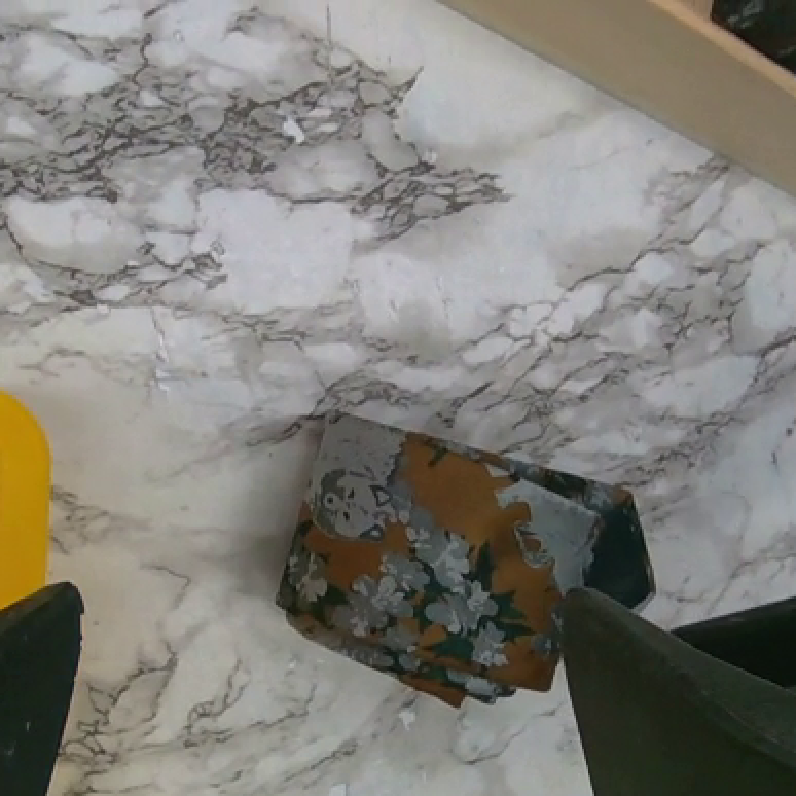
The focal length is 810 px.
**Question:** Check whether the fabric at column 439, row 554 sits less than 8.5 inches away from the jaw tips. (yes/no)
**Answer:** yes

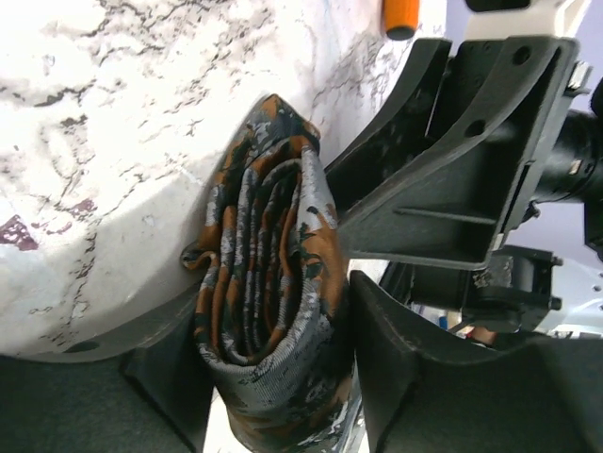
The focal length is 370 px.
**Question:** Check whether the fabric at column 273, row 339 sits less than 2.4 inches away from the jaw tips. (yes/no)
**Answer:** yes

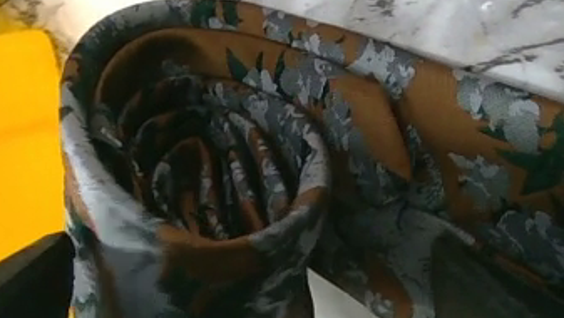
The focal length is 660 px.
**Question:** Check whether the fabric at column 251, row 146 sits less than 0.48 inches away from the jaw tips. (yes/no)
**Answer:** no

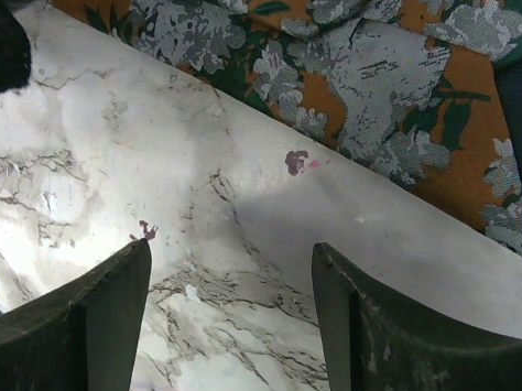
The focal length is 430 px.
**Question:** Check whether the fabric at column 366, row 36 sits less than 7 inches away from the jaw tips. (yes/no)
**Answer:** yes

